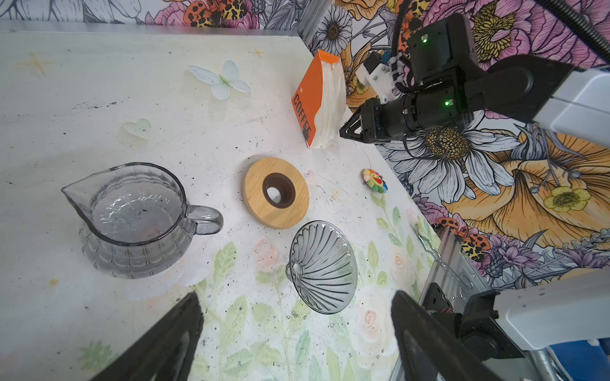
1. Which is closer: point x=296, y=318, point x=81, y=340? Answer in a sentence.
Point x=81, y=340 is closer.
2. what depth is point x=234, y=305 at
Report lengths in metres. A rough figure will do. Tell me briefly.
Close to 0.29 meters.
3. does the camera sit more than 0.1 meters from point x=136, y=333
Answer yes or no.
Yes.
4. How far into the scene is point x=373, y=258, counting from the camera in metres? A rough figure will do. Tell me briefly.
Looks like 0.45 meters.
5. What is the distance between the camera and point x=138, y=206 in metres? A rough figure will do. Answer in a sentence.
That's 0.28 meters.
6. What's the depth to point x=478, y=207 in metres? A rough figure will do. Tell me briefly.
Depth: 0.58 meters.
